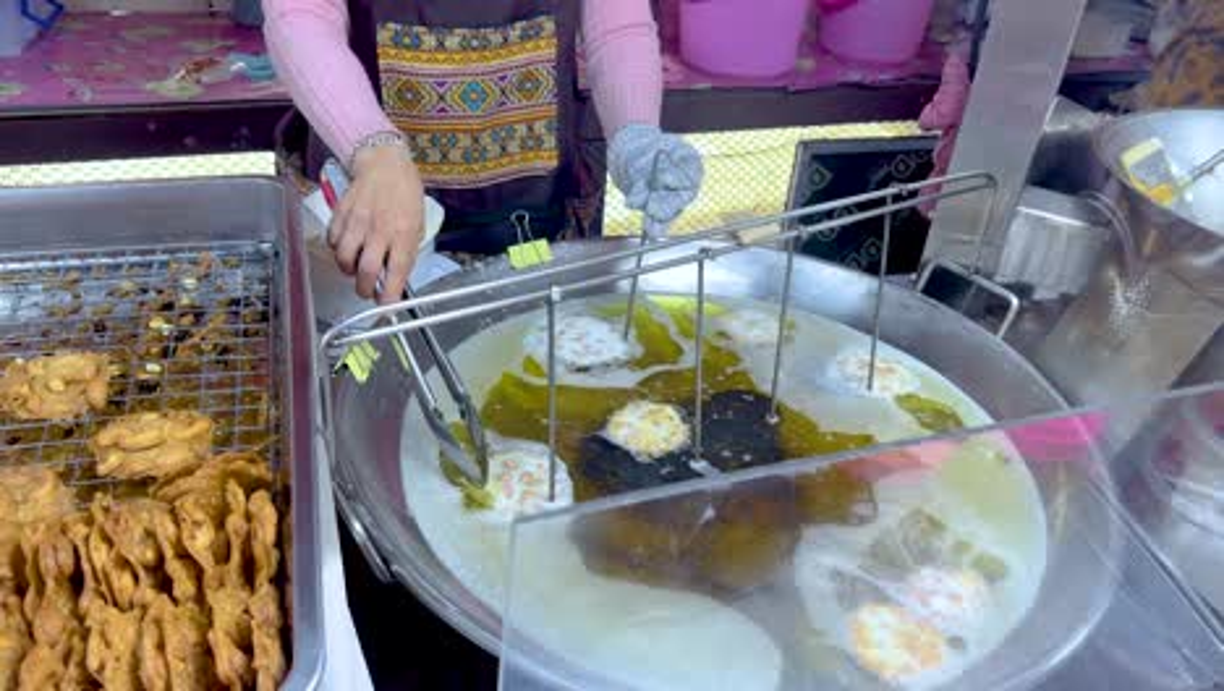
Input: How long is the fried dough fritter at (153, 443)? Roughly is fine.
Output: around 0.09 meters
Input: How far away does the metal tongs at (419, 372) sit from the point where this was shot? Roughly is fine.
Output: around 1.12 meters
